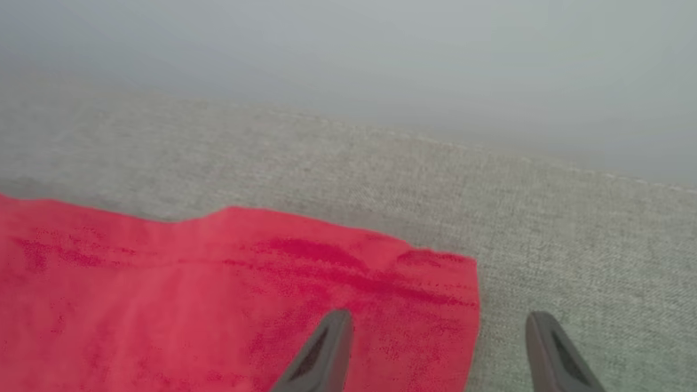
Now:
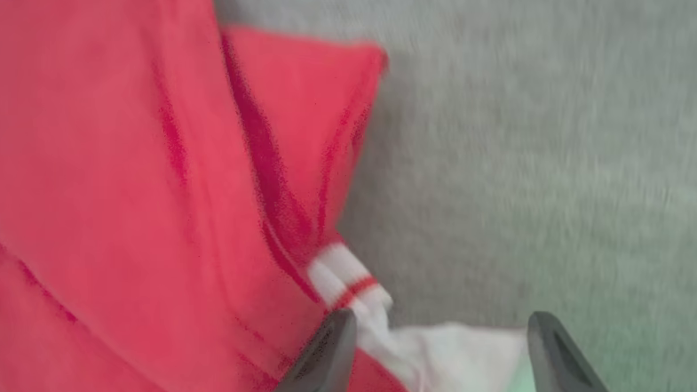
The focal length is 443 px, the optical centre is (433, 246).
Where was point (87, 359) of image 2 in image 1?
out of view
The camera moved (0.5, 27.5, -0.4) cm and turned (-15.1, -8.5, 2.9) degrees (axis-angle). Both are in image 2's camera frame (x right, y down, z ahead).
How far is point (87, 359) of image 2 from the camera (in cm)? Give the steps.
Same point in image 1: out of view, so can't triangulate
Depth ≈ 12.5 cm
